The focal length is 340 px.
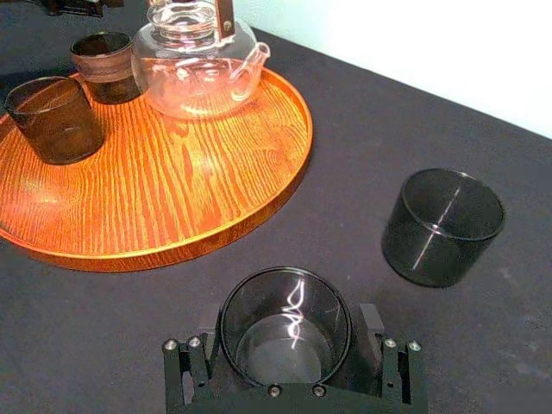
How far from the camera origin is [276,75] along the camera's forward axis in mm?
422

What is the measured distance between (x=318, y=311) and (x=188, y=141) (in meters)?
0.237

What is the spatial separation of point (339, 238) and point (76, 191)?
9.48 inches

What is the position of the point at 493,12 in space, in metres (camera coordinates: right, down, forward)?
(0.222, -0.205, 0.346)

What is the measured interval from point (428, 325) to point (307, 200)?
139mm

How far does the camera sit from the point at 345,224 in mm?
288

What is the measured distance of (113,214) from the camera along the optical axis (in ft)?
0.952

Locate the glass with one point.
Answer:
[285,326]

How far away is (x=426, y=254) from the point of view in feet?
0.742

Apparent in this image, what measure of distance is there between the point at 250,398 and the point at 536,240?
27.5cm

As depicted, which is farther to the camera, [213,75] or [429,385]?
[213,75]

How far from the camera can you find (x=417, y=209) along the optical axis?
10.84 inches

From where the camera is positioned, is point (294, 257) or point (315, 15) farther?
point (315, 15)

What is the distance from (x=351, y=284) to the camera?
0.251 m

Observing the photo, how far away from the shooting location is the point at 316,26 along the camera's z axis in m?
0.501

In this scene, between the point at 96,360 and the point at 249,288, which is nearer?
the point at 249,288

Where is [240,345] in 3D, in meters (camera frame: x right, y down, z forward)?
(-0.022, 0.077, 0.197)

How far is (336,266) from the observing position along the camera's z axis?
0.260 m
